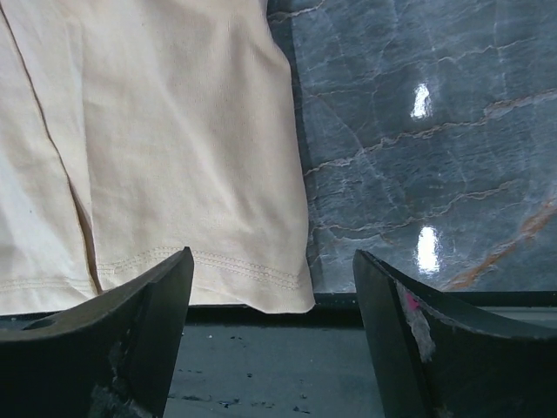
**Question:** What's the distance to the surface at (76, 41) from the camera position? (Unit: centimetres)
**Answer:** about 17.2 centimetres

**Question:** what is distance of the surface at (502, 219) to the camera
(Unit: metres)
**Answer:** about 0.148 metres

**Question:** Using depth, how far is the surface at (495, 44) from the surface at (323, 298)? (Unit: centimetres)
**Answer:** about 13.9 centimetres

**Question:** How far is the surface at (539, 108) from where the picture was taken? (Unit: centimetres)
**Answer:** about 13.1 centimetres

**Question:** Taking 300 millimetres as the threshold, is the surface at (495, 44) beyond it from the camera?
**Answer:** no

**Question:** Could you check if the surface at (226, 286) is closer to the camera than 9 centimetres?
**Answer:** no

